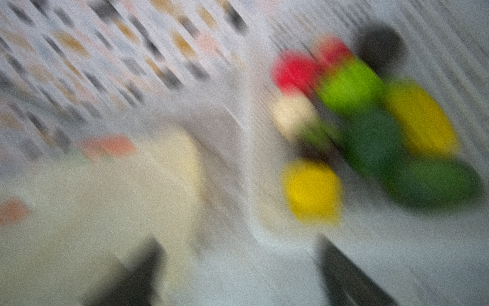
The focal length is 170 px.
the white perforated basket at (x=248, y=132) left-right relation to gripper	right
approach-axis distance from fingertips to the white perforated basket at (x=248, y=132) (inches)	6
